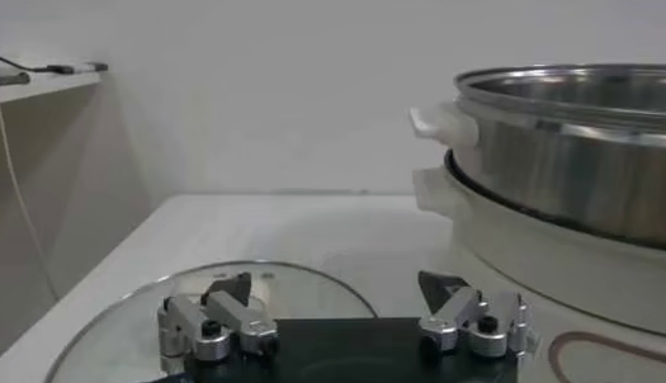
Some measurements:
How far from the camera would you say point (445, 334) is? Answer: 16 centimetres
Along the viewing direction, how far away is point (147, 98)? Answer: 66 centimetres
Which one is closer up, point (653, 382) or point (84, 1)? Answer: point (653, 382)
